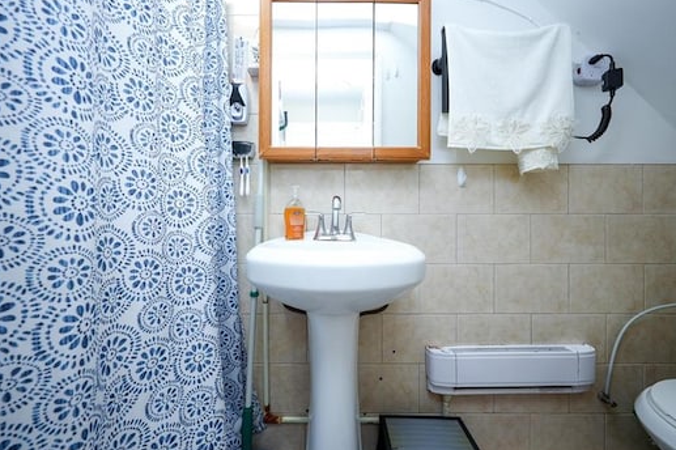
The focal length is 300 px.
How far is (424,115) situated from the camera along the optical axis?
106cm

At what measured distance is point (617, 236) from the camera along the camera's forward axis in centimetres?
115

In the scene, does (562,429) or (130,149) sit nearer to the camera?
(130,149)

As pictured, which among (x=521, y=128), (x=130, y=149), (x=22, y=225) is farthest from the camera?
(x=521, y=128)

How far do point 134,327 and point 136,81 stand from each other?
53 cm

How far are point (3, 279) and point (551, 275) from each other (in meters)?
1.46

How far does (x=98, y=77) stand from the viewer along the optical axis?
0.56 meters

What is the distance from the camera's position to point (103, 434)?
0.58 meters

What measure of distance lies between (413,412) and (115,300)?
104 centimetres

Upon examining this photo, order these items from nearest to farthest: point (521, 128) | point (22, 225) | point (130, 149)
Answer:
1. point (22, 225)
2. point (130, 149)
3. point (521, 128)

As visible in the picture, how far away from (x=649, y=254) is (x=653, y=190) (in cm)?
24

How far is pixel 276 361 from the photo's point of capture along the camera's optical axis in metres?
1.11

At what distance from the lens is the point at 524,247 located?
1140 mm

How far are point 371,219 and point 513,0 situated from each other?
37.9 inches

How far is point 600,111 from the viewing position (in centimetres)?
113

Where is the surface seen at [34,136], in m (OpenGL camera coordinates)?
(-0.45, 0.13, -0.43)

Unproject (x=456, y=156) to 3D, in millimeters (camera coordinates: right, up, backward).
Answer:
(441, 257, -1129)

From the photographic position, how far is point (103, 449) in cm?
58

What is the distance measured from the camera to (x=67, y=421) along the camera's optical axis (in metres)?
0.45

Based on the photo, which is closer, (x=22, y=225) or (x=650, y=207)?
(x=22, y=225)

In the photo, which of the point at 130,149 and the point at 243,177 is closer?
the point at 130,149

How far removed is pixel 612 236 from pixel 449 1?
1.06 m

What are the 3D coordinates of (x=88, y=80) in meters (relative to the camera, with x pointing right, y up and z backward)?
(-0.42, 0.24, -0.48)
